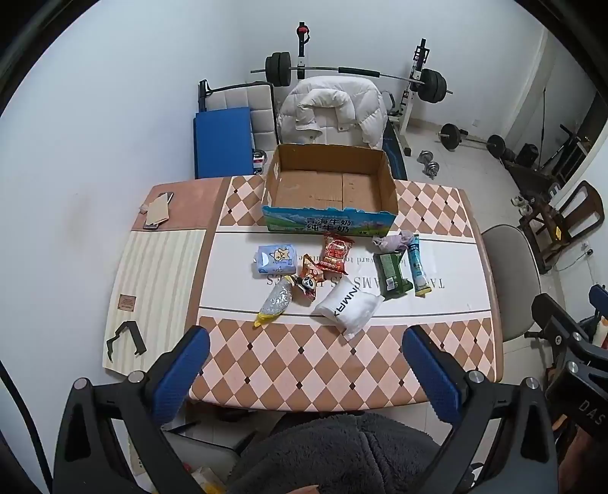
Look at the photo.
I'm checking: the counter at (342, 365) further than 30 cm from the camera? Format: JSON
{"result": true}

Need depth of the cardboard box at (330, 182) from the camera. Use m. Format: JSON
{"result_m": 0.696}

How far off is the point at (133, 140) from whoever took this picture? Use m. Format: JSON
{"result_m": 0.556}

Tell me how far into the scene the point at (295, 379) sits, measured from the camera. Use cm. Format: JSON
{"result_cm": 45.9}

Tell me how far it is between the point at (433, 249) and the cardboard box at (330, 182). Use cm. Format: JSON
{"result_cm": 37.3}

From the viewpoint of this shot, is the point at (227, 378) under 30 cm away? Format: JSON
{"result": false}

